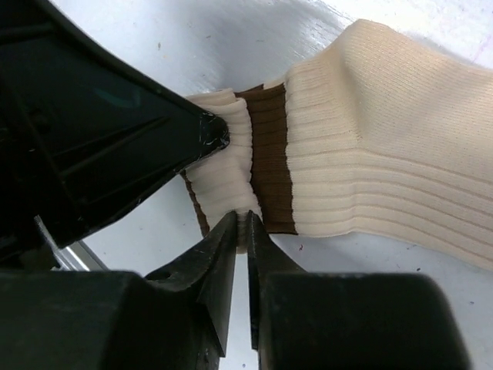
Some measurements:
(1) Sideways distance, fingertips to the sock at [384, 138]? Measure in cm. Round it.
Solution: Right by 6 cm.
